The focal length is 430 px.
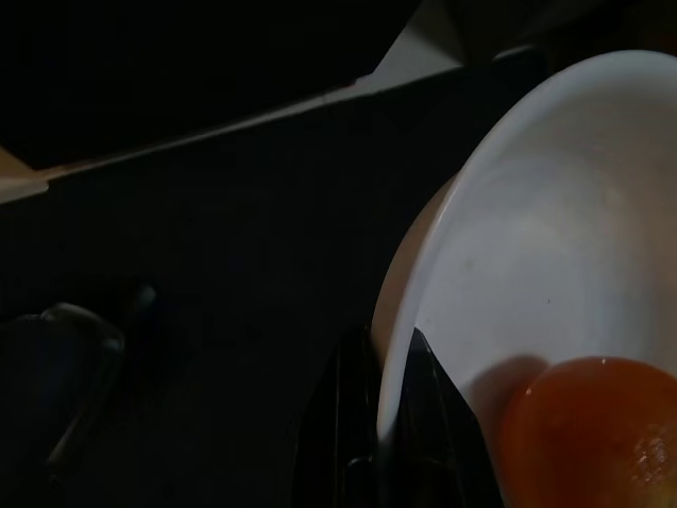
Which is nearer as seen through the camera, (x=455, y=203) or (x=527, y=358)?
(x=455, y=203)

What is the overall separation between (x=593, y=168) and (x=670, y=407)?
6.9 centimetres

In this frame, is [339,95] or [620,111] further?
[339,95]

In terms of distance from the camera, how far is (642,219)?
14.1cm

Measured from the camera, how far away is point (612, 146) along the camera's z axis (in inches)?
4.70

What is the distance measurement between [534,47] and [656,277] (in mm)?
869

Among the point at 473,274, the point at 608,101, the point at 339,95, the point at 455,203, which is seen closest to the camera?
the point at 455,203

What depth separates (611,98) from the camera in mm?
95

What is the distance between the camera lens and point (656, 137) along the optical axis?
11.2 cm

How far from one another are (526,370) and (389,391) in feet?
0.28

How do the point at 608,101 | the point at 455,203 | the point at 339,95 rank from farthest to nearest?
the point at 339,95 → the point at 608,101 → the point at 455,203

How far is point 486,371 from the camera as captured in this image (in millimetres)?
131

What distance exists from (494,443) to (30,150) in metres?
0.62

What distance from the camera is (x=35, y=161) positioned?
55.3 cm

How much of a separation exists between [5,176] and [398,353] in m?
0.68

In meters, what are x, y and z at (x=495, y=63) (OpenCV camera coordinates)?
(0.308, -0.374, 0.828)

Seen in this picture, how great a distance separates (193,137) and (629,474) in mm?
642

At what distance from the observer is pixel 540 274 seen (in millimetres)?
138

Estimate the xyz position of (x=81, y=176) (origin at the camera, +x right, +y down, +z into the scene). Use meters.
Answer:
(-0.357, -0.107, 0.587)

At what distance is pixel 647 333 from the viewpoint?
6.07 inches

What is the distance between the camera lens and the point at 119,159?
1.977 ft

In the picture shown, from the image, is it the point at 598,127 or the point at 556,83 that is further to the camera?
the point at 598,127

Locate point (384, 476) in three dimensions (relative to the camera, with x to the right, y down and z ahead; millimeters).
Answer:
(7, 36, 70)
